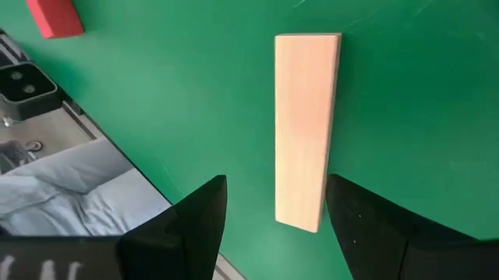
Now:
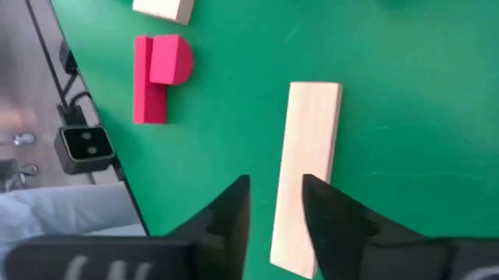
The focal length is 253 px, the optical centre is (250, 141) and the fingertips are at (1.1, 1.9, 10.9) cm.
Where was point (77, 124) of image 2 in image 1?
[3, 66]
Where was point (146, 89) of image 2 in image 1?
out of view
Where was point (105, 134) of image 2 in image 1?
[38, 69]
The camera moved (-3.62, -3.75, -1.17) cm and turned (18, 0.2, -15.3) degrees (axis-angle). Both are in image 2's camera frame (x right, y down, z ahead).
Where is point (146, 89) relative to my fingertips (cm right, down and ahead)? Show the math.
Same point in image 1: out of view, so can't triangulate
Depth by eye ≈ 21.7 cm
Right of the camera ≈ -9.0 cm
Down from the camera ≈ -4.6 cm
Offset = (right, down, depth) − fingertips = (-9.0, -4.6, 21.7) − (1.1, 1.9, 10.9) = (-10.1, -6.5, 10.8) cm
Is that point where the fingertips would close? no
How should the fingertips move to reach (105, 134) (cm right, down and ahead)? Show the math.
Same point in image 1: (38, 69)
Lens distortion: small
Corrected for the turn = (38, 69) rotated by (-18, -0.2, 15.3) degrees = (66, 100)
Parallax in x = 66 − 105 = -39 px
Pixels from centre = 66 − 250 = -184 px
Depth = (focal length × move right − pixels from centre × move ahead) / parallax = (253 × (-3.62) − (-184) × (-1.17)) / (-39) = (-915.86 − 215.28) / (-39) = -1131.14 / (-39) = 29.0 cm
Right of the camera = (x − centre x) × depth / focal length = (105 − 250) × 29.0 / 253 = -16.6 cm
Down from the camera = (y − centre y) × depth / focal length = (134 − 141) × 29.0 / 253 = -0.8 cm
Offset = (right, down, depth) − fingertips = (-16.6, -0.8, 29.0) − (1.1, 1.9, 10.9) = (-17.7, -2.7, 18.1) cm
Is that point where the fingertips would close? no
